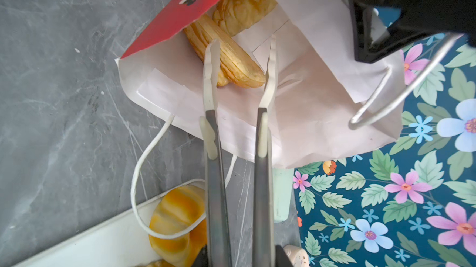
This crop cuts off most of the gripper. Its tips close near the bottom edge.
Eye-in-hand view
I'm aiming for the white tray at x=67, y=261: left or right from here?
Left
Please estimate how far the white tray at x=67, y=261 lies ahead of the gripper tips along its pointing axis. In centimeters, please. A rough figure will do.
4 cm
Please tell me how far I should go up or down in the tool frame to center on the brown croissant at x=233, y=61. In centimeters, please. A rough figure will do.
Up 8 cm
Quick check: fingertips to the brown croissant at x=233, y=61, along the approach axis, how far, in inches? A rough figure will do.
7 in
